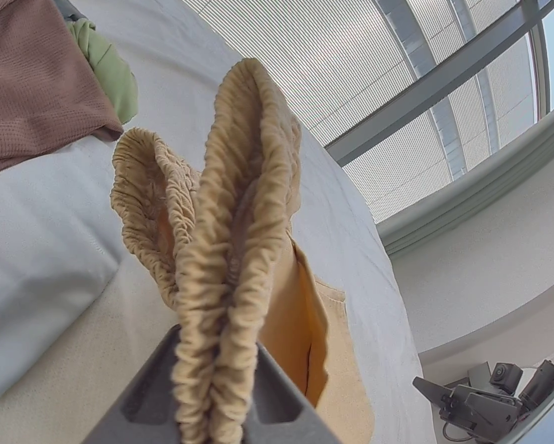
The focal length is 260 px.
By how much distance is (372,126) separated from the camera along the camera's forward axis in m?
1.423

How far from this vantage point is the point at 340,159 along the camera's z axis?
4.889 ft

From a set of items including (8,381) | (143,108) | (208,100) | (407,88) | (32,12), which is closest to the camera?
(8,381)

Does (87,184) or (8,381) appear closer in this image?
(8,381)

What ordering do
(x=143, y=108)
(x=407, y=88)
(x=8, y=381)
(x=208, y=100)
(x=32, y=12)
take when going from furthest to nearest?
(x=407, y=88) → (x=208, y=100) → (x=143, y=108) → (x=32, y=12) → (x=8, y=381)

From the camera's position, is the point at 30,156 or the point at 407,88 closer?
the point at 30,156

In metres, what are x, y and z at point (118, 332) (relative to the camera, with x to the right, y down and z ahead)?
(-0.101, 0.078, 0.146)

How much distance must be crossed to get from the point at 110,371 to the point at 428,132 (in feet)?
5.868

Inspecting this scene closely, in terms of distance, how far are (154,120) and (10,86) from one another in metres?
0.187

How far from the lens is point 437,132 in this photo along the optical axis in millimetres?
1466

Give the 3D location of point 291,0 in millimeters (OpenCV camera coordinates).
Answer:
(121, -940, 901)

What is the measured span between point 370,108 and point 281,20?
27.57 inches

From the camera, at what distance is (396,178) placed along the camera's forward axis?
5.536 feet

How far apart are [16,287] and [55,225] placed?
0.041 meters

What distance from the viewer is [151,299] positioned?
17.9 centimetres

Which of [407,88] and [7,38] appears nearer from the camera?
[7,38]

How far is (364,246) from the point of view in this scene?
927 mm

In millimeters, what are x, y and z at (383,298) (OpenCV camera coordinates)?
(351, 247, 841)

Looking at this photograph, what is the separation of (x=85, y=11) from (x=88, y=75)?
232mm

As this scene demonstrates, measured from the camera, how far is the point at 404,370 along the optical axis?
688 millimetres

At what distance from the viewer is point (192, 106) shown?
0.359 meters

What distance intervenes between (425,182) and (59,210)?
201.7 cm

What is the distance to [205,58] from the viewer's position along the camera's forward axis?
0.527 metres
